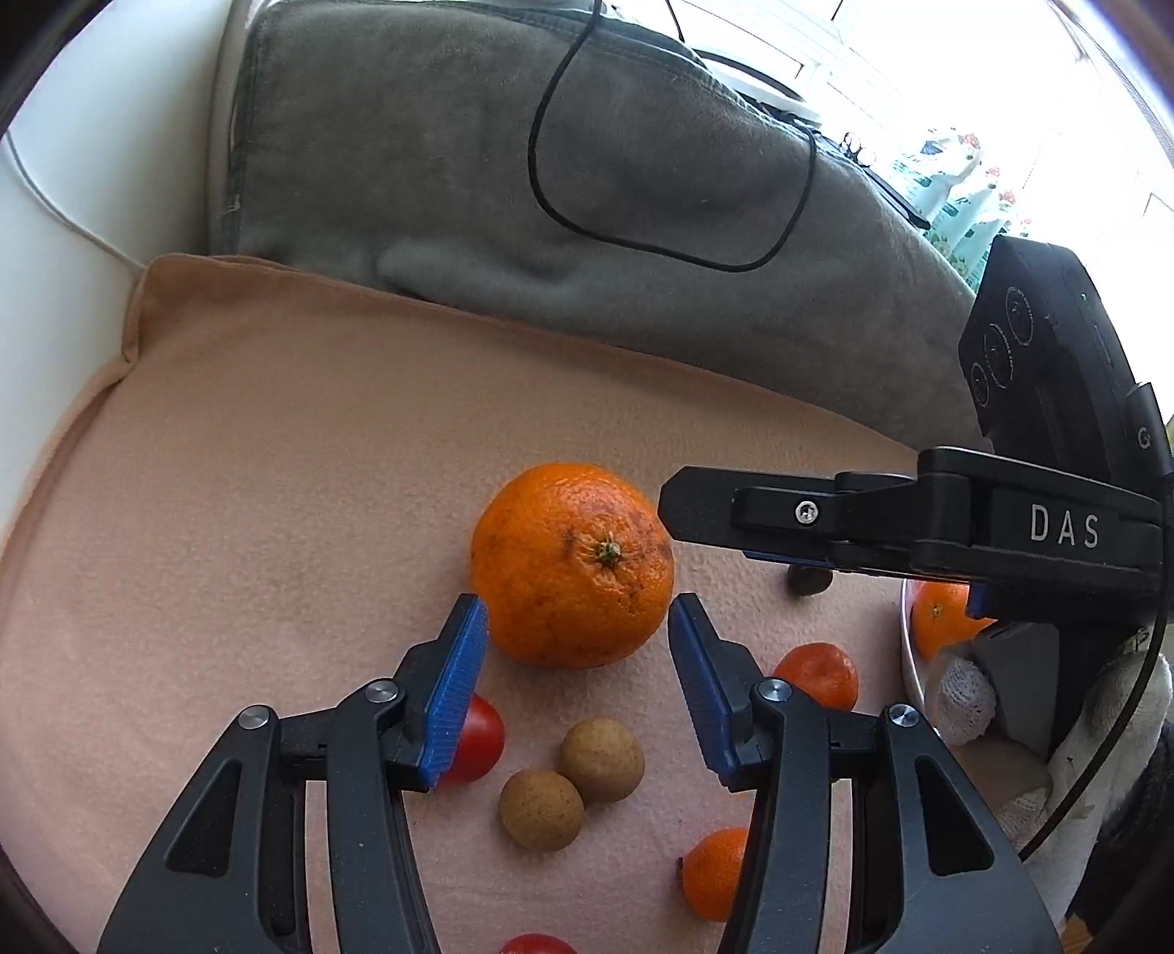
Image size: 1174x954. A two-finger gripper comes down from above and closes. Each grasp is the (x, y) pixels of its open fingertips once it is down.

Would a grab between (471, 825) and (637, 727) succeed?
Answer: No

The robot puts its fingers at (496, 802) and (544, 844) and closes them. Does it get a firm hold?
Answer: No

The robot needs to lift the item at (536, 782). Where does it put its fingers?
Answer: [[462, 853], [665, 737]]

